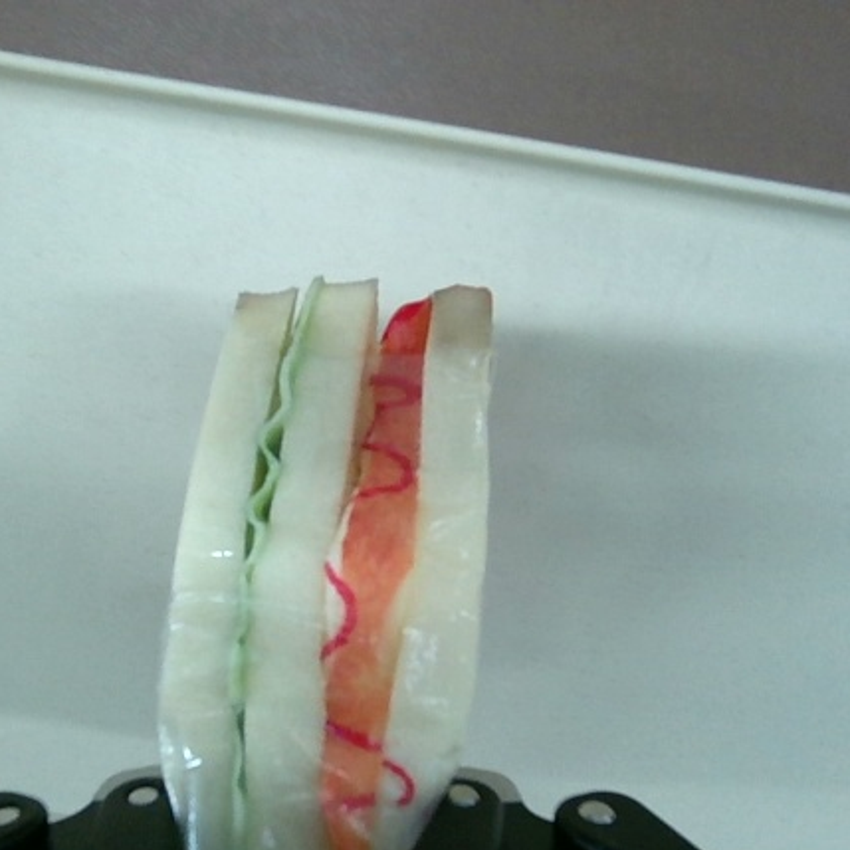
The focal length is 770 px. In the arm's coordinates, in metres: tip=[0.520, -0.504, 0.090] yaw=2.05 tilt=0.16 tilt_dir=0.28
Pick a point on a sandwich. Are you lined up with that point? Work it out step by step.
Sandwich: at (323, 613)
Spot straight below the gripper: (347, 567)
Error right in the picture ≈ 0.006 m (measured in the arm's xy plane; from this camera angle, the point appears left of the landing spot)
Error up in the picture ≈ 0.050 m (measured in the arm's xy plane; from this camera angle, the point appears below the landing spot)
Picture right, in the arm's axes = (cos(yaw), sin(yaw)) = (cos(2.05), sin(2.05)) = (-0.461, 0.887)
Picture up, in the arm's axes = (-sin(yaw), cos(yaw)) = (-0.887, -0.461)
Move = error right * picture right + error up * picture up = 0.006 * (-0.461, 0.887) + 0.050 * (-0.887, -0.461) = (-0.047, -0.018) m
Target = tip + move = (0.520, -0.504) + (-0.047, -0.018) = (0.473, -0.522) m
Distance to move = sqrt((-0.047)^2 + (-0.018)^2) = 0.050 m
Lined up (within 0.02 m)? 0.050 >= 0.02, so no
